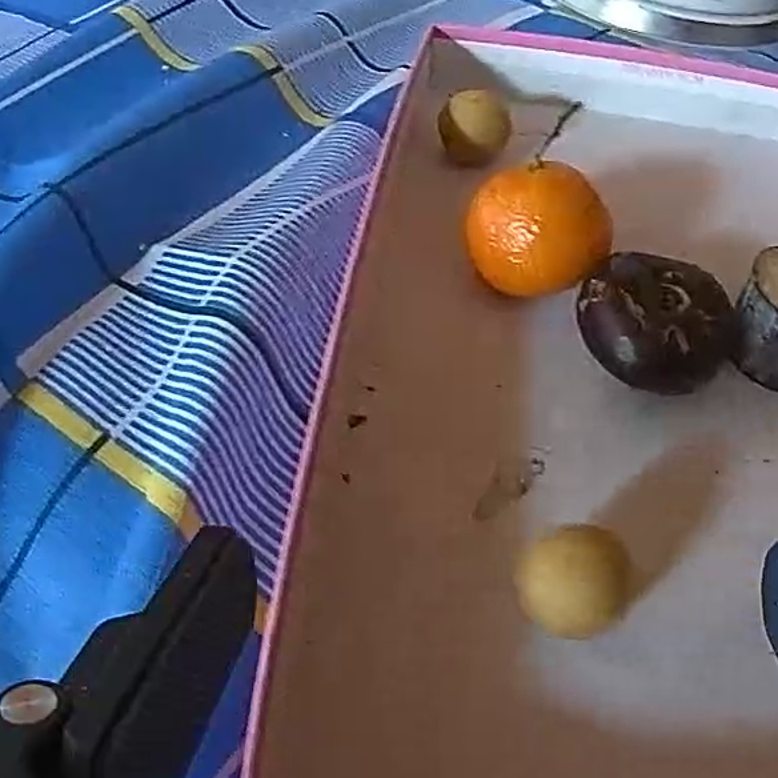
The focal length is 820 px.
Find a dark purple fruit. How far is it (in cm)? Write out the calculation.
Pixel: (653, 320)
Endpoints: (574, 303), (734, 343)
Span in the image = √((734 − 574)² + (343 − 303)²) = 165 px
Real span ≈ 4.4 cm
Distance from the camera = focal length × real span ÷ span in the image = 820 × 4.4 ÷ 165 = 21.9 cm
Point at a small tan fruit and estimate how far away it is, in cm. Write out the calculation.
Pixel: (573, 580)
Endpoints: (524, 611), (626, 552)
Span in the image = √((626 − 524)² + (611 − 552)²) = 118 px
Real span ≈ 2.4 cm
Distance from the camera = focal length × real span ÷ span in the image = 820 × 2.4 ÷ 118 = 16.7 cm
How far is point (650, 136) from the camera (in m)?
0.315
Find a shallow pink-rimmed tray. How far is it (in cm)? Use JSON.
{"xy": [319, 453], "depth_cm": 16.7}
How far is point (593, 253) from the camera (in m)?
0.226
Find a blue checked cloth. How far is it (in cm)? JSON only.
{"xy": [4, 132], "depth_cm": 26.8}
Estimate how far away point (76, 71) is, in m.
0.297
